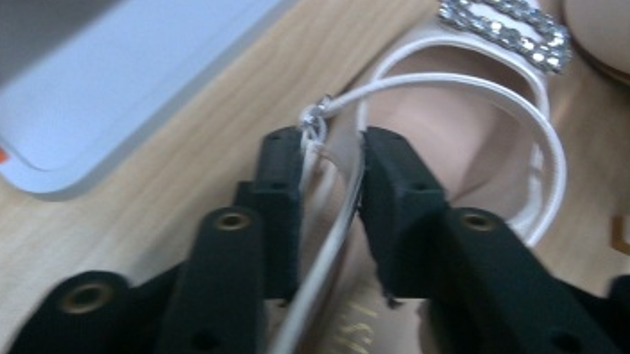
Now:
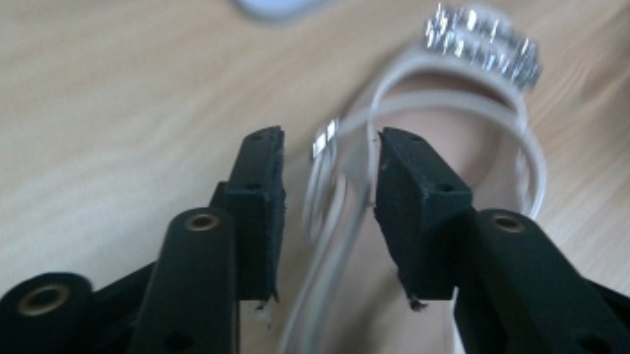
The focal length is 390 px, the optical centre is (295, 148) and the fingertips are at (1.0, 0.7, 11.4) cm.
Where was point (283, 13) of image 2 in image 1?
[95, 170]
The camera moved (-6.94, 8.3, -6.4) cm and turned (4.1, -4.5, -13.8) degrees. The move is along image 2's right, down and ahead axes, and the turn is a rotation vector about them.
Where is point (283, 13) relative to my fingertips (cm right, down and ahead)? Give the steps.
Match in image 1: (95, 170)
Lens distortion: small
Corrected for the turn = (95, 170) rotated by (-4.1, 4.5, 13.8) degrees = (129, 153)
Parallax in x = 129 − 283 = -154 px
Pixels from centre = 129 − 295 = -166 px
Depth = (focal length × move right − pixels from centre × move ahead) / parallax = (390 × (-6.94) − (-166) × (-6.4)) / (-154) = (-2706.6 − 1062.4) / (-154) = -3769 / (-154) = 24.5 cm
Right of the camera = (x − centre x) × depth / focal length = (283 − 295) × 24.5 / 390 = -0.8 cm
Down from the camera = (y − centre y) × depth / focal length = (13 − 148) × 24.5 / 390 = -8.5 cm
Offset = (right, down, depth) − fingertips = (-0.8, -8.5, 24.5) − (1.0, 0.7, 11.4) = (-1.8, -9.2, 13.1) cm
Between the fingers? no
